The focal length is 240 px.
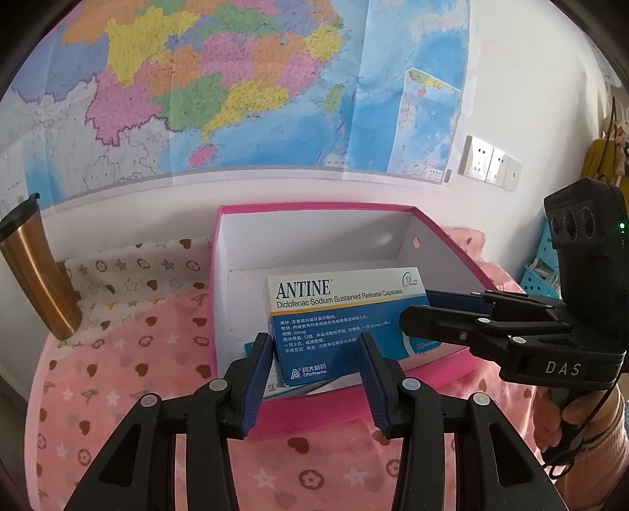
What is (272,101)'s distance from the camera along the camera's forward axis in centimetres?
24.2

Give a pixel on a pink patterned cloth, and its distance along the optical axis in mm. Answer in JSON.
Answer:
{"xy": [130, 377], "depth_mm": 194}

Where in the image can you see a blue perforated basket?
(539, 267)

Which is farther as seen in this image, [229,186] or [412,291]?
[229,186]

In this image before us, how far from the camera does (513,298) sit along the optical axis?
5.33 inches

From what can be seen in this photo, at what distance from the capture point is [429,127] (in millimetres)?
311

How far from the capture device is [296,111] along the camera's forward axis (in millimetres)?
259

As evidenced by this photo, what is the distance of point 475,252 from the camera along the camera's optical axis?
49.0cm

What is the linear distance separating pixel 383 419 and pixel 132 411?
0.085m

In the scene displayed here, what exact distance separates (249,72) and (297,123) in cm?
9.6

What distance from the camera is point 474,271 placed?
10.09 inches

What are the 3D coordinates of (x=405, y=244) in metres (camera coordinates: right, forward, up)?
(0.151, 0.388, 0.054)

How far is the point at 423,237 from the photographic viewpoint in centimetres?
34.4

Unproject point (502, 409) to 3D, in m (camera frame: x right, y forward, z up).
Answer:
(0.238, 0.205, -0.170)

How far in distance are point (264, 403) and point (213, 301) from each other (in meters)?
0.088

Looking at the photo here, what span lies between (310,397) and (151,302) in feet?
0.934

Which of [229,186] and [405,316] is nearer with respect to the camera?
[405,316]

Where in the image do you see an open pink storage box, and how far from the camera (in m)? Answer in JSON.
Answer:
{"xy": [314, 206], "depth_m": 0.310}

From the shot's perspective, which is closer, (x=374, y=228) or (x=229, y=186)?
(x=229, y=186)

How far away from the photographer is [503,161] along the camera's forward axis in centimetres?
38.1

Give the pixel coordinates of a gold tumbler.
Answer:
(35,271)
